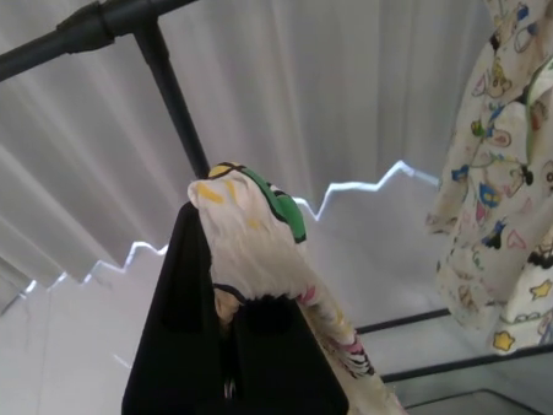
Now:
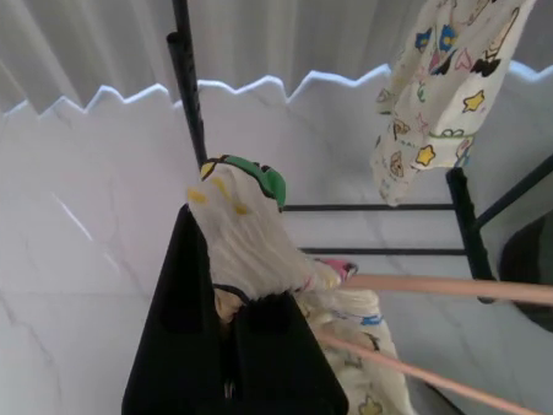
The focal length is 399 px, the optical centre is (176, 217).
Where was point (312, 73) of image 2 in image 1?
[332, 185]
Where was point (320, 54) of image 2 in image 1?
[334, 165]
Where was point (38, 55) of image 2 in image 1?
[72, 234]
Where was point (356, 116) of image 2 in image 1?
[389, 217]
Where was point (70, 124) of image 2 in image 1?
[111, 287]
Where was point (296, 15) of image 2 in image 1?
[303, 146]
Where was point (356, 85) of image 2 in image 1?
[378, 187]
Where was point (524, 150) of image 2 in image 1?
out of view
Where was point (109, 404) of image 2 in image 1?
out of view
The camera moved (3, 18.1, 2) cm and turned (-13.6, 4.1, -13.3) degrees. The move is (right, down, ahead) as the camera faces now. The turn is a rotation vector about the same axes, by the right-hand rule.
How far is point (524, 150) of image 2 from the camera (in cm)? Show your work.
In image 1: out of view, so can't triangulate
Estimated depth ~ 120.5 cm
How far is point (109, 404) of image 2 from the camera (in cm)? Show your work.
In image 1: out of view, so can't triangulate
Estimated depth ~ 105.1 cm
